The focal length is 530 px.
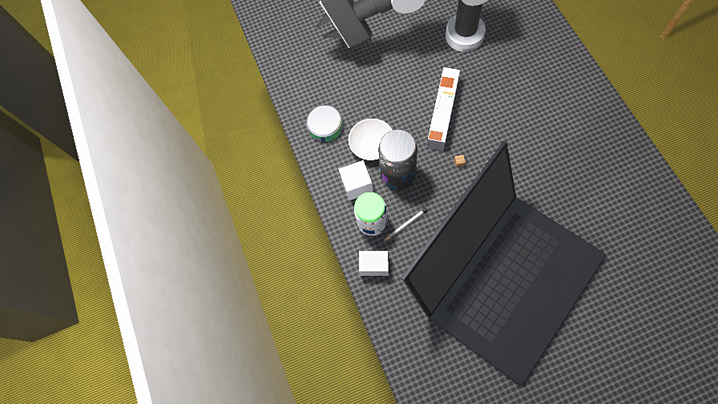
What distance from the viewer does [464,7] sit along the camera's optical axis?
1206mm

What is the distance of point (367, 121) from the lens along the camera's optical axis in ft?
4.079

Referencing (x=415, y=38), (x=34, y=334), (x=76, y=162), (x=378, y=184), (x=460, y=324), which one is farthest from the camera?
(x=76, y=162)

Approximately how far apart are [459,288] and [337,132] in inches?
17.91

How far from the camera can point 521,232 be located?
114.0 cm

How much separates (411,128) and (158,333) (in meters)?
0.710

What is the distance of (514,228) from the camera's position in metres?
1.143

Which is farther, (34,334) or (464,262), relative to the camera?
(34,334)

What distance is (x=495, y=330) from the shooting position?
1.073 m

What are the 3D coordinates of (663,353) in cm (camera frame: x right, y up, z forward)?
(60.2, -30.1, 104.6)

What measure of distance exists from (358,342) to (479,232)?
955 millimetres

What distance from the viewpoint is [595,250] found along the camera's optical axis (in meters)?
1.115

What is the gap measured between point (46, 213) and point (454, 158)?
67.36 inches

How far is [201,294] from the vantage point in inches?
50.30

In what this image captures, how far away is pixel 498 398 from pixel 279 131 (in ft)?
4.917

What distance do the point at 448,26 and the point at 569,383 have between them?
0.859 meters

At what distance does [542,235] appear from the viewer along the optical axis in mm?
1135

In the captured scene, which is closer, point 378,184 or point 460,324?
point 460,324

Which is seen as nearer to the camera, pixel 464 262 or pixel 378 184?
pixel 464 262

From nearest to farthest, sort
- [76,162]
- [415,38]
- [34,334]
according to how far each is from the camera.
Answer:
[415,38]
[34,334]
[76,162]

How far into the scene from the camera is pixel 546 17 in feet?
4.398

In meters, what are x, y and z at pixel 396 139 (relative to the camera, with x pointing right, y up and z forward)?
(0.077, 0.128, 1.085)

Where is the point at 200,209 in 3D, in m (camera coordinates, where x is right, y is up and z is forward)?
(-0.491, -0.024, 1.639)
